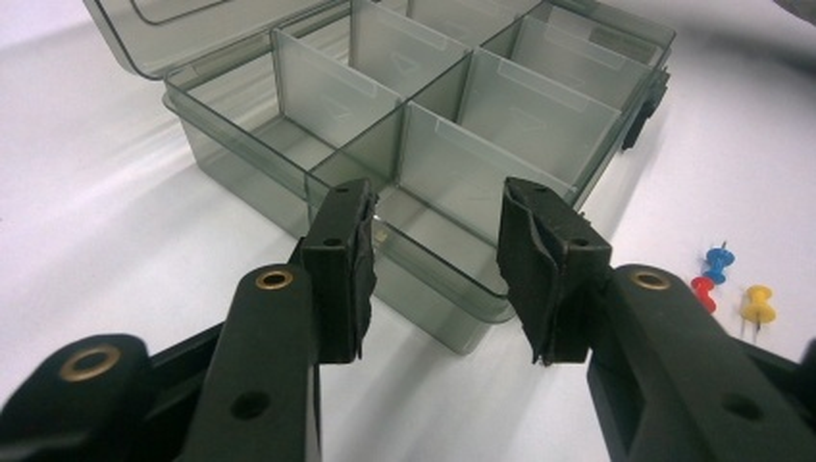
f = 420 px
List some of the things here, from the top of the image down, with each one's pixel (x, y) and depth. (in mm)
1. clear plastic compartment box: [281, 102]; 184 mm
2. blue push pin: [716, 258]; 162 mm
3. red push pin: [701, 285]; 153 mm
4. yellow push pin: [757, 310]; 149 mm

